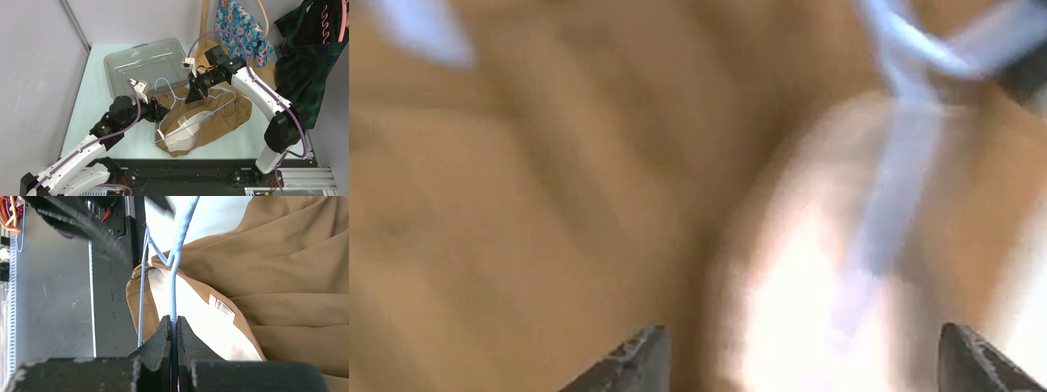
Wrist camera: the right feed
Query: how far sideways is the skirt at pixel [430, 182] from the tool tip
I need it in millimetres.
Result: Estimate: 142 mm left.
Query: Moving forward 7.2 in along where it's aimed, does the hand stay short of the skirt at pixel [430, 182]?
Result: no
